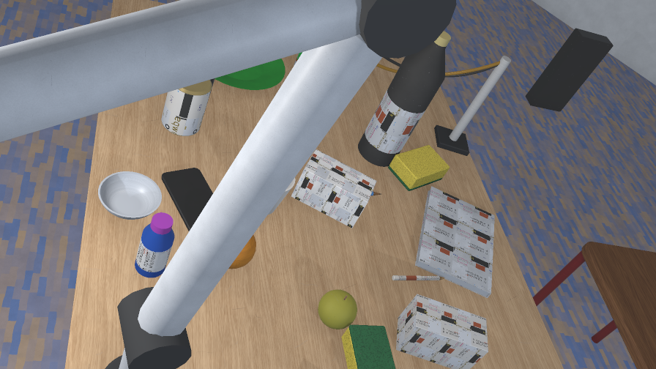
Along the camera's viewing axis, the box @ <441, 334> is 97 centimeters out.
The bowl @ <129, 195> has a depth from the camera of 103 centimeters.
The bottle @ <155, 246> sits 89 centimeters from the camera.
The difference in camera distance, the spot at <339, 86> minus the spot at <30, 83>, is 11 centimeters.
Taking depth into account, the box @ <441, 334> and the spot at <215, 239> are 52 centimeters apart.
